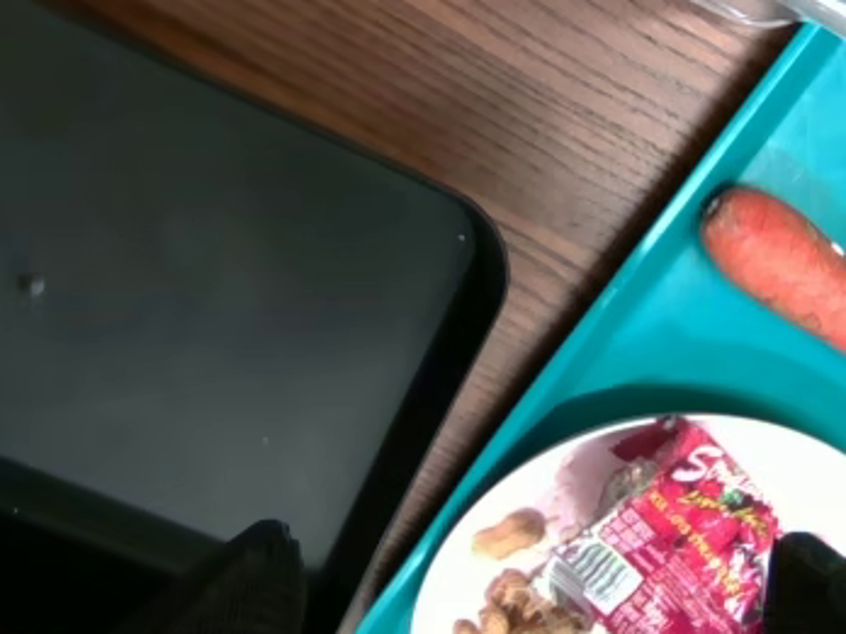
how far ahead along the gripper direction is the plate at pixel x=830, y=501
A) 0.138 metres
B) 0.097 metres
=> A
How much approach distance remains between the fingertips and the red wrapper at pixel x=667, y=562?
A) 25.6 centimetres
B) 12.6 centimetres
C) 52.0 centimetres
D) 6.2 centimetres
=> B
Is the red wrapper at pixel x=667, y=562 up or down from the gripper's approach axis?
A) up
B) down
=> B
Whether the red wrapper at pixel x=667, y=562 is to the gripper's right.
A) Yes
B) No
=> A
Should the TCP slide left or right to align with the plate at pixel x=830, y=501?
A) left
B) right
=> B
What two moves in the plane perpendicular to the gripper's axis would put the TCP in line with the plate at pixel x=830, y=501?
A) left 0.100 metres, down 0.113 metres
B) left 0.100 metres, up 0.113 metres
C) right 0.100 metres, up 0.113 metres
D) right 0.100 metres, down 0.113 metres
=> D
